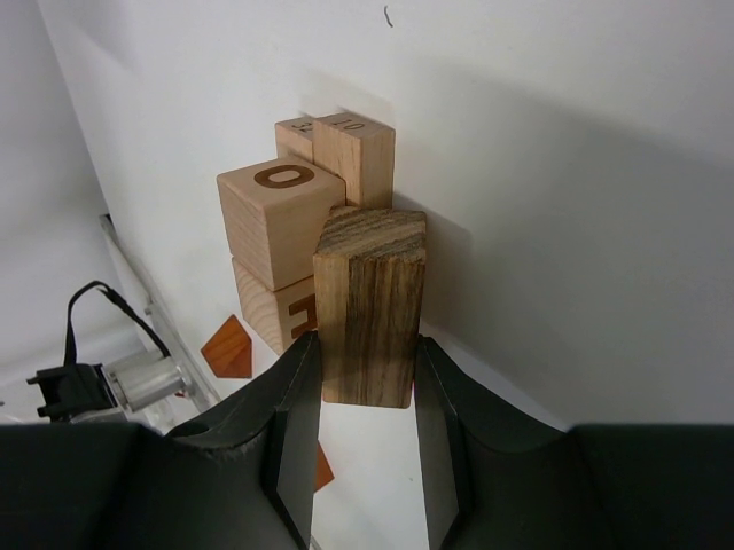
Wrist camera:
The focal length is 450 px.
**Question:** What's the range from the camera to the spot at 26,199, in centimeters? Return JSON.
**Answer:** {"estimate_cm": 69.1}

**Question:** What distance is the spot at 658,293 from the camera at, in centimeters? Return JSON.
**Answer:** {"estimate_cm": 9.2}

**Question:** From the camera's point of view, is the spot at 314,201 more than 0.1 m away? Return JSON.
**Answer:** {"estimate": true}

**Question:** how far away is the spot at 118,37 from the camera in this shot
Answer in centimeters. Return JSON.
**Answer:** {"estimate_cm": 30.6}

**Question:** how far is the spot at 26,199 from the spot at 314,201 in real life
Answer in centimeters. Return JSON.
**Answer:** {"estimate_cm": 77.0}

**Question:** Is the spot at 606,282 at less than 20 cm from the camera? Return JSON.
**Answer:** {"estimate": true}

